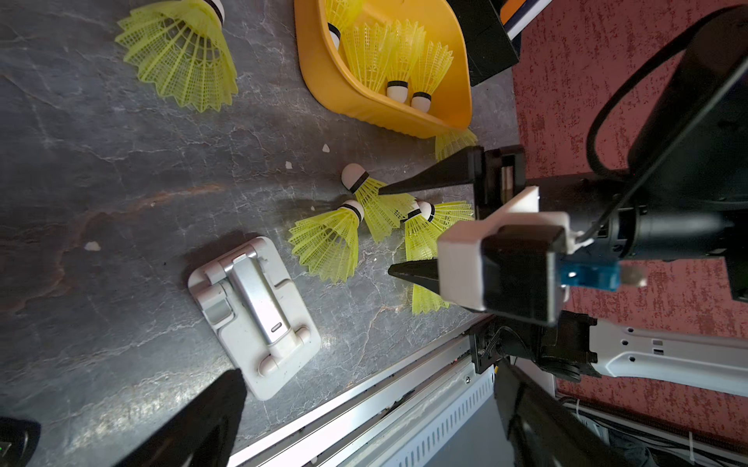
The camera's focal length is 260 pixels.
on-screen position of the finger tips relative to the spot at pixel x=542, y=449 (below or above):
above
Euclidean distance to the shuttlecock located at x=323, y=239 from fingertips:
17.1 centimetres
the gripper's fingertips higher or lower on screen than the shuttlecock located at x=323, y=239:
lower
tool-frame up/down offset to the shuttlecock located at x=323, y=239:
3.3 centimetres down
